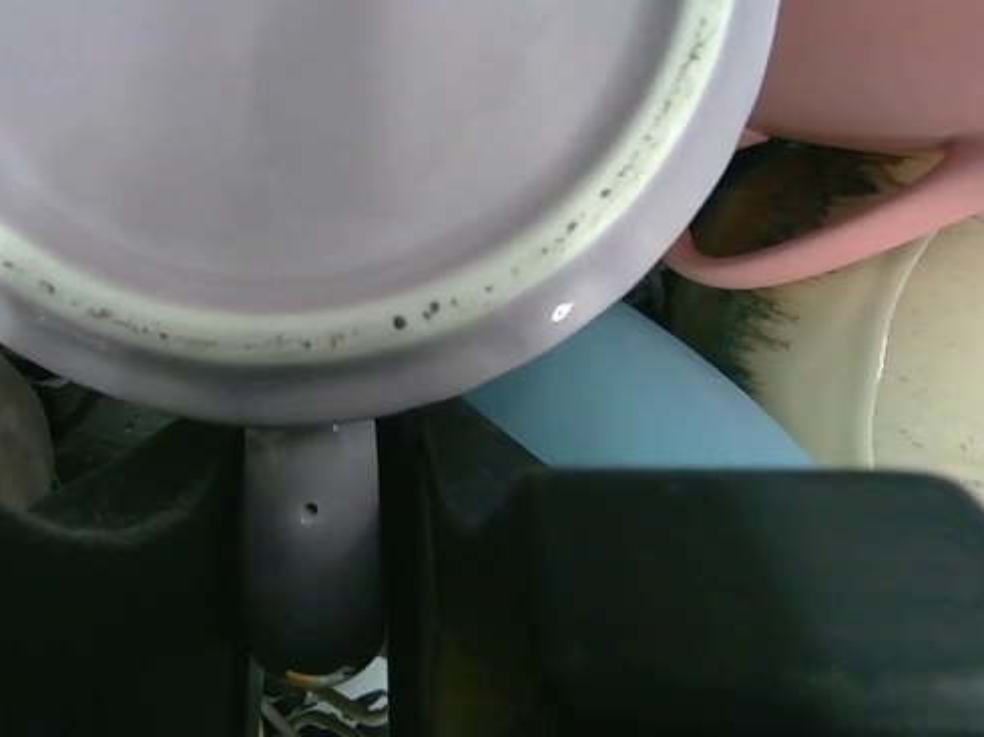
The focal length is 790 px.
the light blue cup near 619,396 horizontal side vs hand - right
